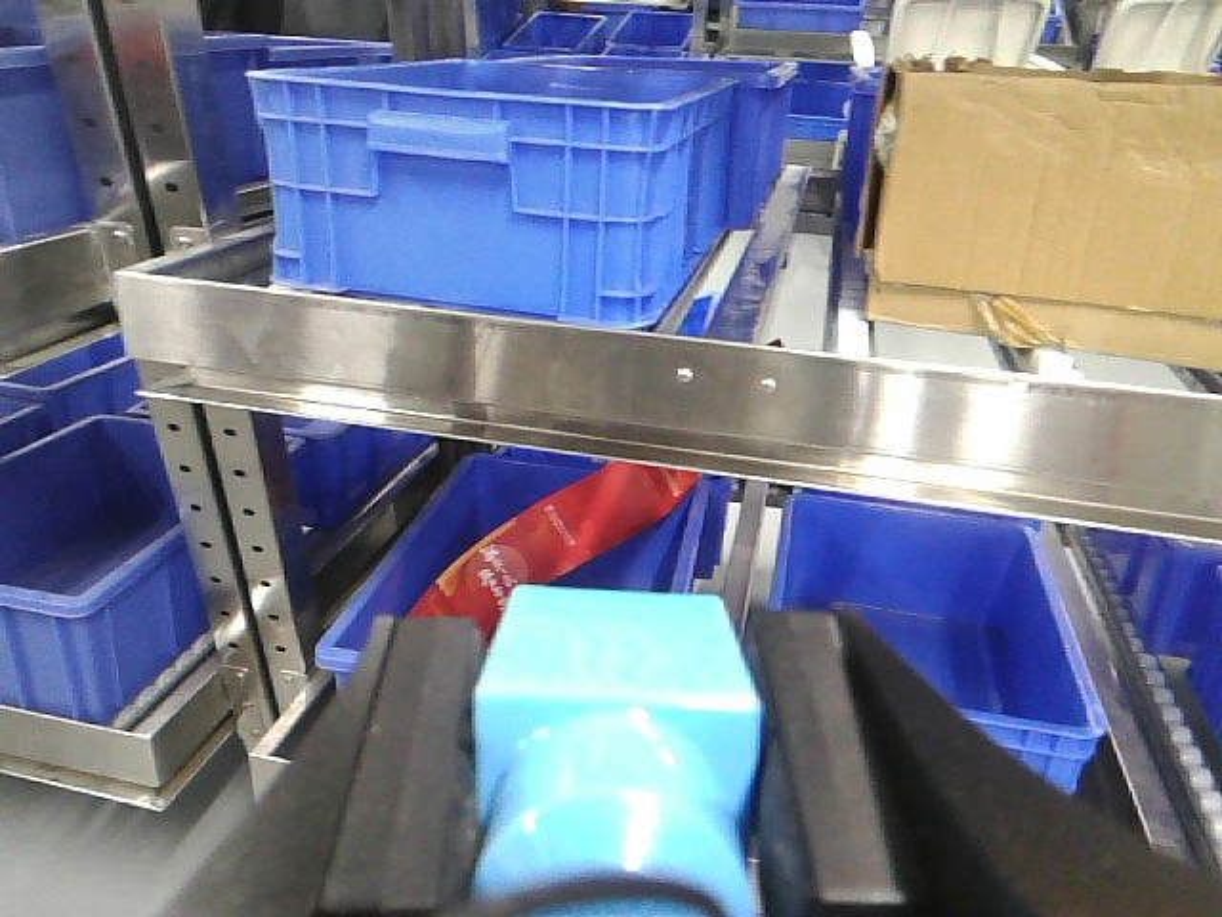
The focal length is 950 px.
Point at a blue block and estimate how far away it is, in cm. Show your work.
Pixel: (617, 702)
Endpoints: (476, 744), (756, 756)
Apparent span = √((756 − 476)² + (756 − 744)²) = 280 px
Actual span ≈ 2.8 cm
Depth = focal length × actual span / apparent span = 950 × 2.8 / 280 = 9.5 cm
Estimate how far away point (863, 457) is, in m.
0.654
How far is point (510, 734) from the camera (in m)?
0.096
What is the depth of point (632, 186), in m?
0.672
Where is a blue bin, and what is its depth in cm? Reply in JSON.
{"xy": [957, 587], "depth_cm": 147.2}
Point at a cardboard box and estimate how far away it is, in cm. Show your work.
Pixel: (1054, 191)
Endpoints: (1040, 326), (1054, 74)
Apparent span = √((1054 − 1040)² + (326 − 74)²) = 252 px
Actual span ≈ 18.2 cm
Depth = focal length × actual span / apparent span = 950 × 18.2 / 252 = 68.6 cm
